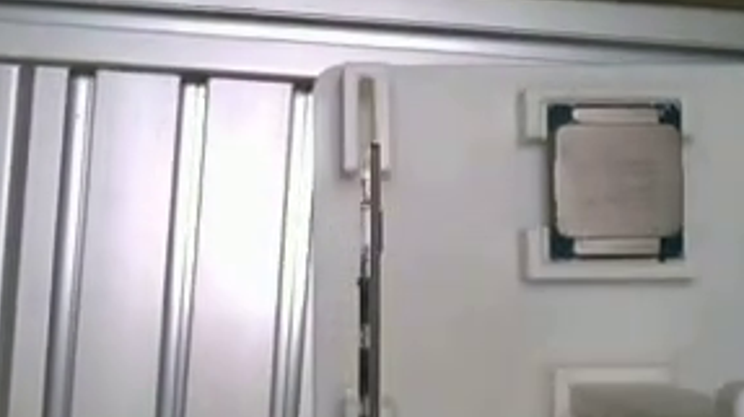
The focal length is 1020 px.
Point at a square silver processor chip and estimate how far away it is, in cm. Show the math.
Pixel: (618, 154)
Opposite edges: (615, 104), (615, 257)
Apparent size = 257 - 104 = 153 px
True size ~ 5.1 cm
Distance from the camera = focal length * true size / apparent size = 1020 * 5.1 / 153 = 34.0 cm
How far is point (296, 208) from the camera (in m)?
0.360
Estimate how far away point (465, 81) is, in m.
0.352
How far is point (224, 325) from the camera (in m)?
0.359
